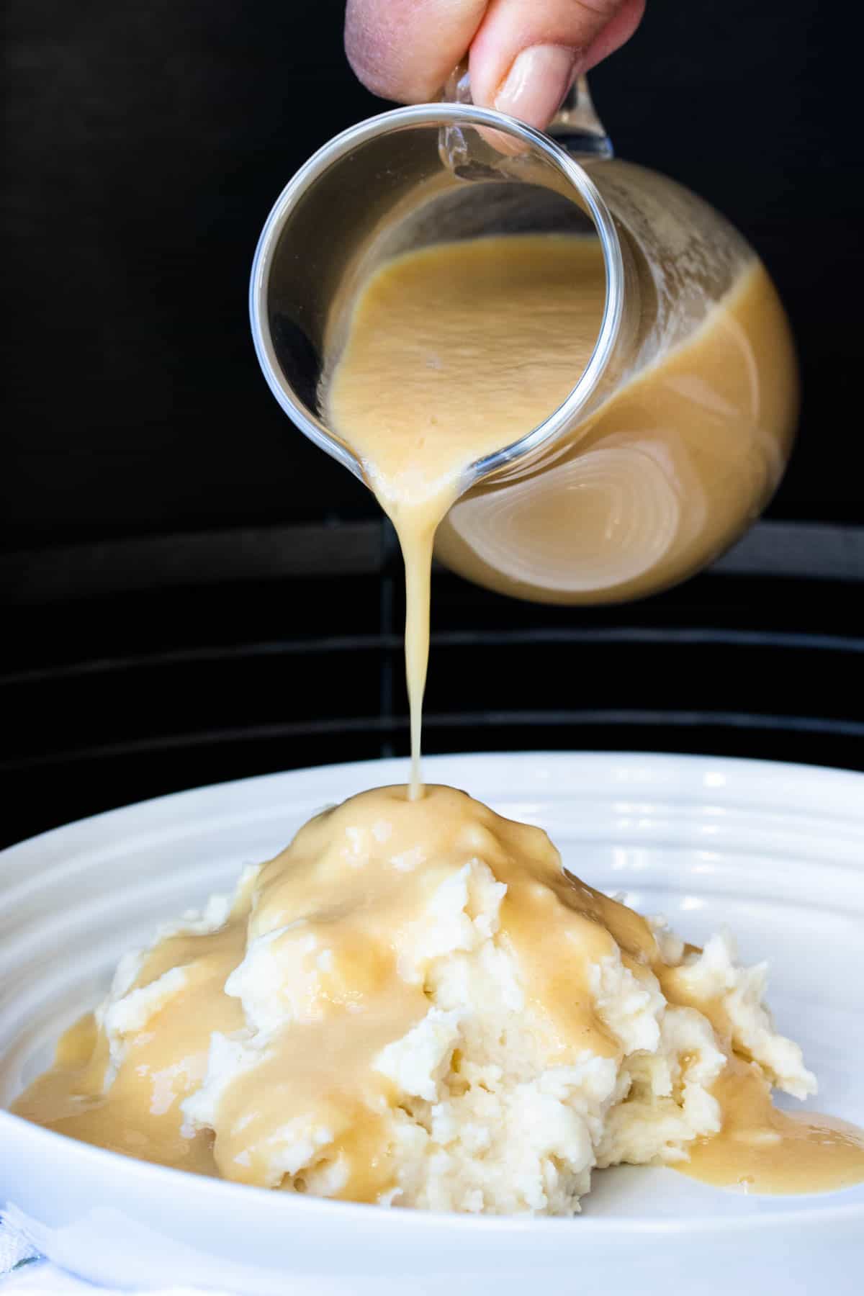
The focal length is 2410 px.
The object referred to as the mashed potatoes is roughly 4.5in long.
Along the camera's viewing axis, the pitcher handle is 16.7in out.
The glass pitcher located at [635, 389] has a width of 2.9in.
